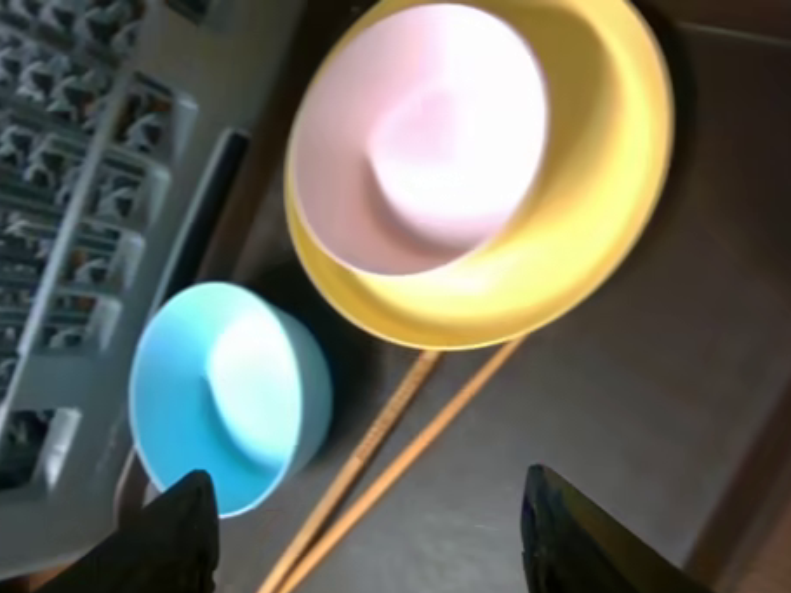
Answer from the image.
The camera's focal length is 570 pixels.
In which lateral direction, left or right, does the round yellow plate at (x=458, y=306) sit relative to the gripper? right
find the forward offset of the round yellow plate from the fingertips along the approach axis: 174mm
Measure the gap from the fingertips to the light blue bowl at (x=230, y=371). 257mm
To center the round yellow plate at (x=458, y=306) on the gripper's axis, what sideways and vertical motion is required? right 46mm / down 39mm
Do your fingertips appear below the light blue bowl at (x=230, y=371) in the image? yes
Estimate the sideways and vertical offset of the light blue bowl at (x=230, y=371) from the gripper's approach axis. left 78mm / down 103mm
